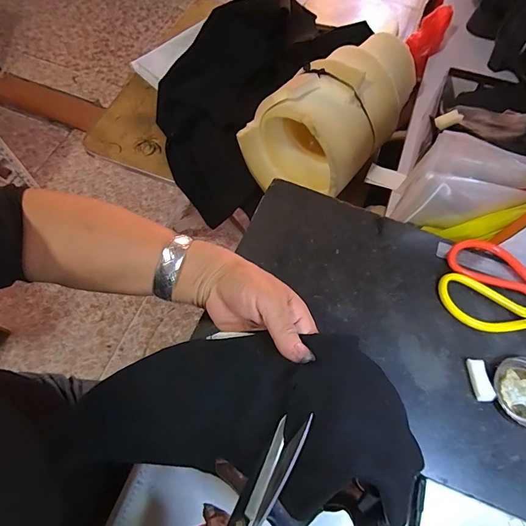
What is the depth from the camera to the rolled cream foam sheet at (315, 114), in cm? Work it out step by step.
Edge pixels: (400, 39), (263, 191)
Physical size across the view ≈ 38.3 cm
Apparent size = √((400 - 263)² + (191 - 39)²) = 205 px
Focal length ≈ 370 px
Distance from the camera = focal length × physical size / apparent size = 370 × 38.3 / 205 = 69.1 cm
